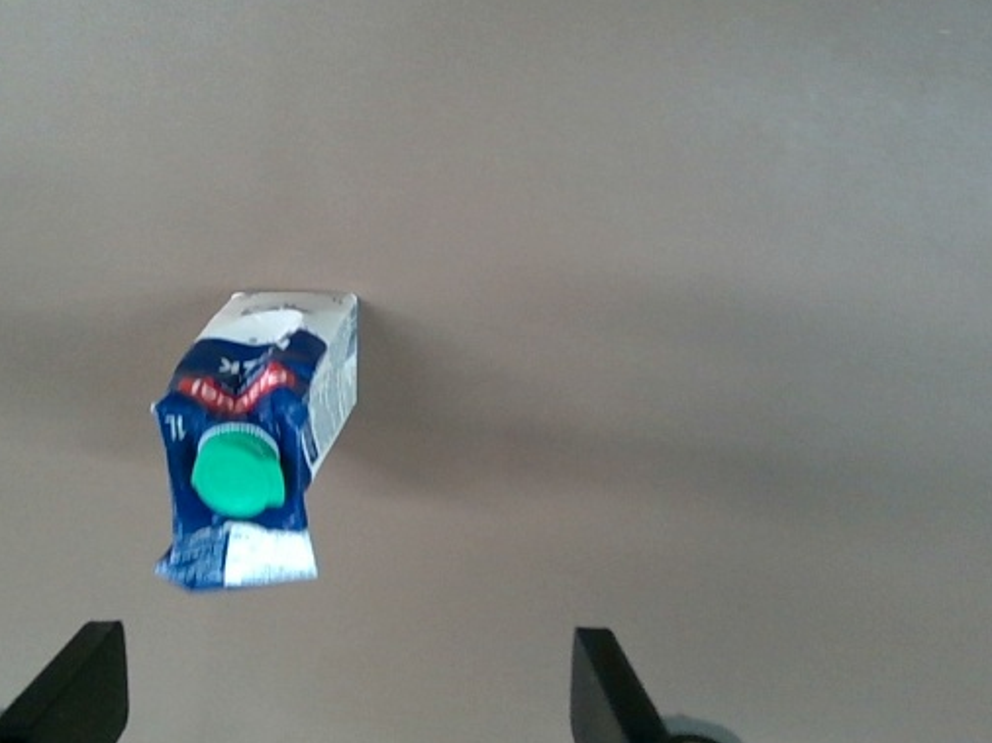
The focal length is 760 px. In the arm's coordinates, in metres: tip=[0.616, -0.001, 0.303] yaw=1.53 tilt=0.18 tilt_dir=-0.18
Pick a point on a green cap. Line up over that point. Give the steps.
Green cap: pixel (238, 479)
Going straight down, the gripper lands at: (395, 323)
Gap right in the image ≈ -0.052 m
Gap up in the image ≈ -0.012 m
Image right, in the arm's axes = (cos(yaw), sin(yaw)) = (cos(1.53), sin(1.53)) = (0.041, 0.999)
Image up, in the arm's axes = (-sin(yaw), cos(yaw)) = (-0.999, 0.041)
Move = gap right × image right + gap up × image up = -0.052 × (0.041, 0.999) + (-0.012) × (-0.999, 0.041) = (0.010, -0.052) m
New position = tip + move = (0.616, -0.001) + (0.010, -0.052) = (0.626, -0.053) m
Length of the move = √(0.010² + (-0.052)²) = 0.053 m
Already lined up (within 0.02 m)? 0.053 ≥ 0.02, so no
